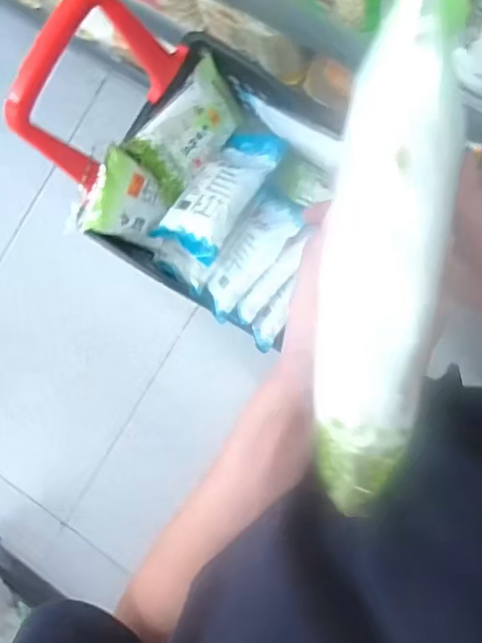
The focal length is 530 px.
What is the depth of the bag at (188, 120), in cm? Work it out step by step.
Opposite edges: (208, 53), (168, 204)
Actual span ≈ 27.8 cm
Apparent span = √((208 - 168)² + (204 - 53)²) = 156 px
Depth = focal length · actual span / apparent span = 530 · 27.8 / 156 = 94.4 cm
